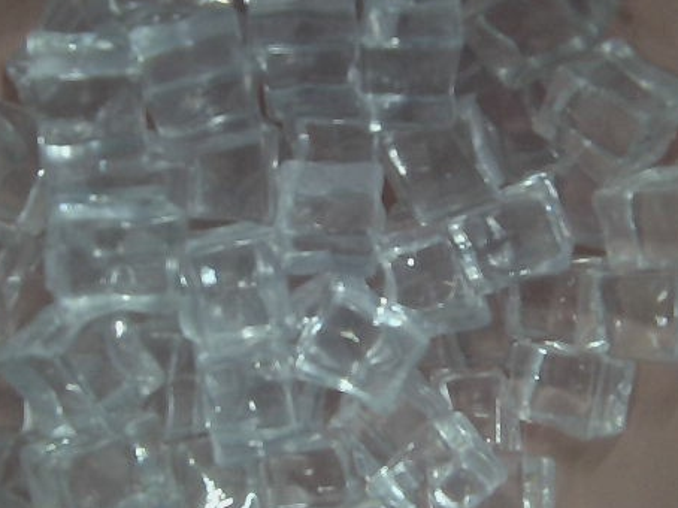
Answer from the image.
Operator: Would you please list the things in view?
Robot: Clear cubes, pinkish-brown surface
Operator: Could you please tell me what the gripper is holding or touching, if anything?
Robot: No gripper is visible
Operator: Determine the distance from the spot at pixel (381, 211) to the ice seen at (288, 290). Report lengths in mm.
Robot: Around 29 mm
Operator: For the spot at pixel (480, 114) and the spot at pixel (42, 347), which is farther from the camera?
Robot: The spot at pixel (480, 114)
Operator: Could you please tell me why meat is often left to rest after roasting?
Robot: Resting helps the meat keep more of its juices when it is cut.
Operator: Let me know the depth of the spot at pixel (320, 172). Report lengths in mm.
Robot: Around 156 mm
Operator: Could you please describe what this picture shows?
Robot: A close-up of many clear, shiny cubes that look like ice, piled together on a pinkish-brown surface.
